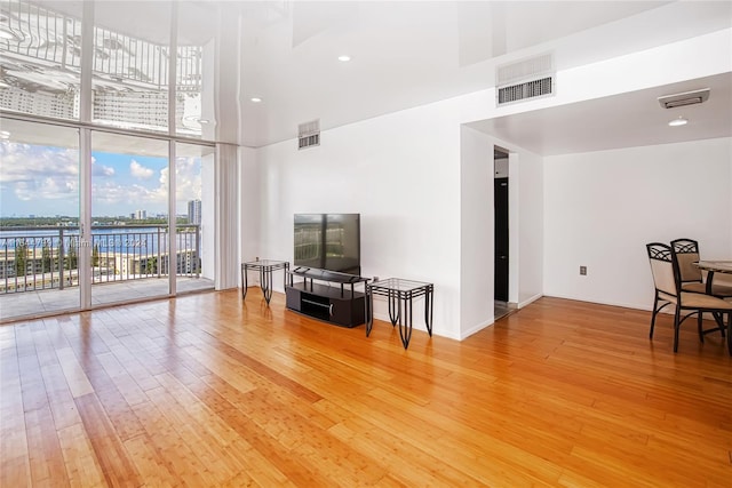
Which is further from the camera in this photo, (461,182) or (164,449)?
(461,182)

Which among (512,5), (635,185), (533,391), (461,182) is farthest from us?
(635,185)

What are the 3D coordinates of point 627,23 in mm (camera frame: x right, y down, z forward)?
(1631, -1378, 2234)

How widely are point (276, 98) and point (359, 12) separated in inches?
75.1

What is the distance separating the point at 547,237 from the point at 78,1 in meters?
5.95

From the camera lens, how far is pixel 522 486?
1.67 m

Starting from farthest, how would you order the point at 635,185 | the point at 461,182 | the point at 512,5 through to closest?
the point at 635,185, the point at 461,182, the point at 512,5

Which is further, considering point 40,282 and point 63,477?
point 40,282

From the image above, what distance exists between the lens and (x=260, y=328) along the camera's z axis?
408cm

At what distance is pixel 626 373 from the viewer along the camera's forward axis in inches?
114

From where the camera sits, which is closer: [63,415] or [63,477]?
[63,477]

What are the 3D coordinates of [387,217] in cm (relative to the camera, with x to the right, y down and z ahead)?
(26, -32, 433)

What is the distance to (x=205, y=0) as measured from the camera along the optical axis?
6.57 ft

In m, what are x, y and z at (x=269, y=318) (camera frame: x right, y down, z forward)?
(-1.22, 0.94, 4.52)

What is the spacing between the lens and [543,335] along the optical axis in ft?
12.7

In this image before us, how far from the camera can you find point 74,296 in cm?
530

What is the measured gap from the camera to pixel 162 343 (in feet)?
11.7

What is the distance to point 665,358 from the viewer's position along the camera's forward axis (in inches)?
126

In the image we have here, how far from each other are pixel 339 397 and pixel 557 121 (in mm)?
3248

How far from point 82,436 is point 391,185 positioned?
11.3ft

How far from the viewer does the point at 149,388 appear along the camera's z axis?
2639mm

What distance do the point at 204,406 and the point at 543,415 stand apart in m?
2.22

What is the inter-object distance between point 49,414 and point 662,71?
4.74m
